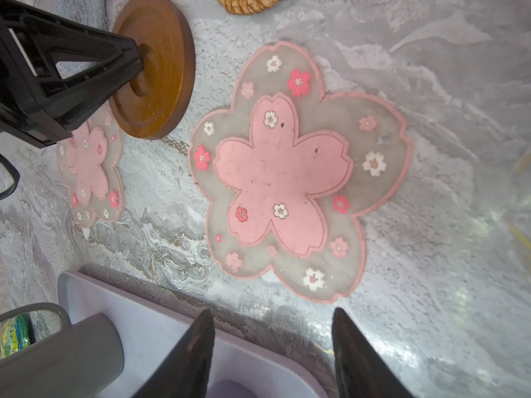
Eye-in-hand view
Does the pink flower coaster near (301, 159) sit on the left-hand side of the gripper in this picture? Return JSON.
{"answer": false}

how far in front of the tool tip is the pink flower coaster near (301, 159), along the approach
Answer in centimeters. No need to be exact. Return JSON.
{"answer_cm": 7}

